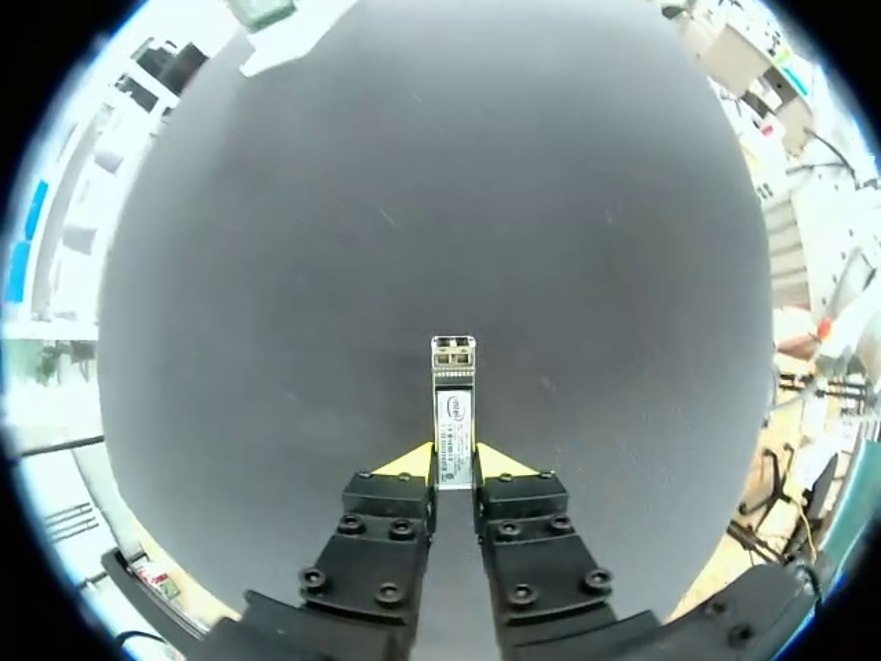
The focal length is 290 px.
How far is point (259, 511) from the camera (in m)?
0.111
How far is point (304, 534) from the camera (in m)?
0.109
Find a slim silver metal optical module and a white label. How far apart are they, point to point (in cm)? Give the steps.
Slim silver metal optical module: pixel (454, 351), depth: about 9.3 cm
White label: pixel (454, 402), depth: about 9.4 cm
Offset across the image: about 1.7 cm
Depth offset = 9.4 - 9.3 = 0.1 cm
Straight-line distance = sqrt(offset across the image^2 + depth offset^2) = sqrt(1.7^2 + 0.1^2) = 1.7 cm
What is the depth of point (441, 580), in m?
0.105
